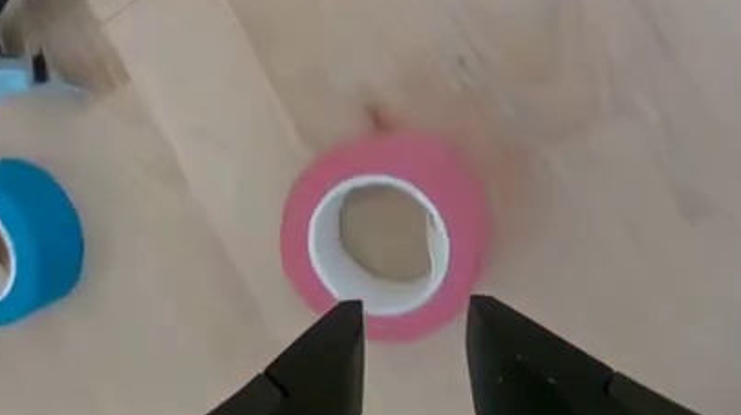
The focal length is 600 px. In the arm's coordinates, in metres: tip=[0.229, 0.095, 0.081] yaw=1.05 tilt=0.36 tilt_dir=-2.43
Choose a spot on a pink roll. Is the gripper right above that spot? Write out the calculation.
Pink roll: pixel (403, 161)
Where the gripper would land: (467, 239)
Error right in the picture ≈ -0.019 m
Error up in the picture ≈ 0.020 m
Picture right, in the arm's axes = (cos(yaw), sin(yaw)) = (cos(1.05), sin(1.05)) = (0.498, 0.867)
Picture up, in the arm's axes = (-sin(yaw), cos(yaw)) = (-0.867, 0.498)
Move = error right × picture right + error up × picture up = -0.019 × (0.498, 0.867) + 0.020 × (-0.867, 0.498) = (-0.027, -0.007) m
Goal = tip + move = (0.229, 0.095) + (-0.027, -0.007) = (0.202, 0.088) m
Distance to move = √((-0.027)² + (-0.007)²) = 0.028 m
Lined up (within 0.02 m)? 0.028 ≥ 0.02, so no
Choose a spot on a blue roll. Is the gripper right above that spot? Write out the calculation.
Blue roll: pixel (10, 196)
Where the gripper would land: (467, 239)
Error right in the picture ≈ -0.161 m
Error up in the picture ≈ 0.002 m
Picture right, in the arm's axes = (cos(yaw), sin(yaw)) = (cos(1.05), sin(1.05)) = (0.498, 0.867)
Picture up, in the arm's axes = (-sin(yaw), cos(yaw)) = (-0.867, 0.498)
Move = error right × picture right + error up × picture up = -0.161 × (0.498, 0.867) + 0.002 × (-0.867, 0.498) = (-0.082, -0.139) m
Goal = tip + move = (0.229, 0.095) + (-0.082, -0.139) = (0.147, -0.044) m
Distance to move = √((-0.082)² + (-0.139)²) = 0.161 m
Lined up (within 0.02 m)? 0.161 ≥ 0.02, so no
